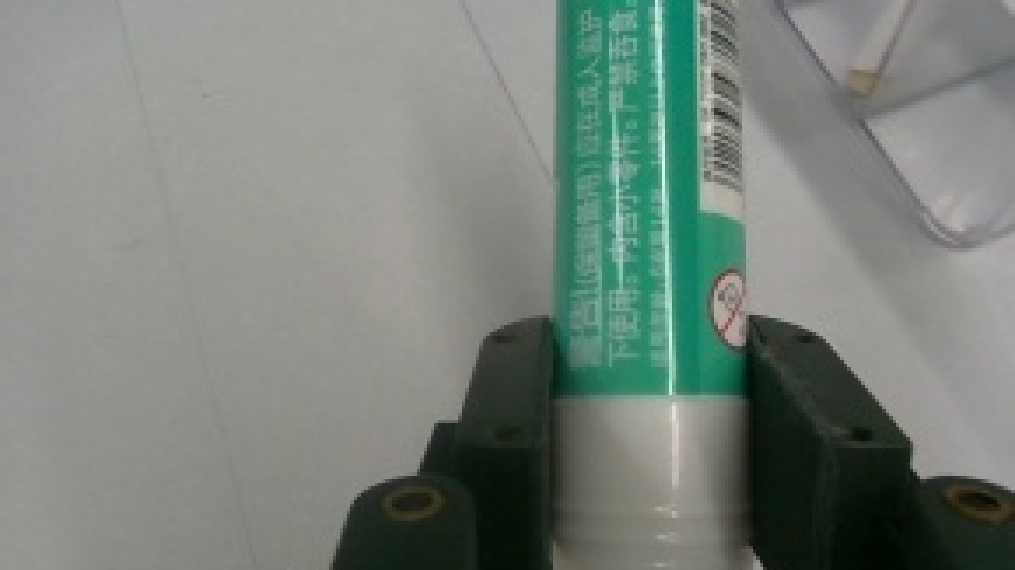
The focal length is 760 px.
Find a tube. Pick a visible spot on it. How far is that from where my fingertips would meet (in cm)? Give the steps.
Where the fingertips would meet: at (639, 396), depth ≈ 11.2 cm
Tube: at (649, 197), depth ≈ 7.8 cm
Ahead = object depth − fingertip depth = 7.8 − 11.2 = -3.4 cm
Right of the fingertips ≈ -0.2 cm
Down from the fingertips ≈ -2.3 cm
Distance = √(ahead² + right² + down²) = √((-3.4)² + (-0.2)² + (-2.3)²) = 4.1 cm
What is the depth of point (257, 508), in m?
0.161
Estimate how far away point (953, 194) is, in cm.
18.4
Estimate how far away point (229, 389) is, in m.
0.172
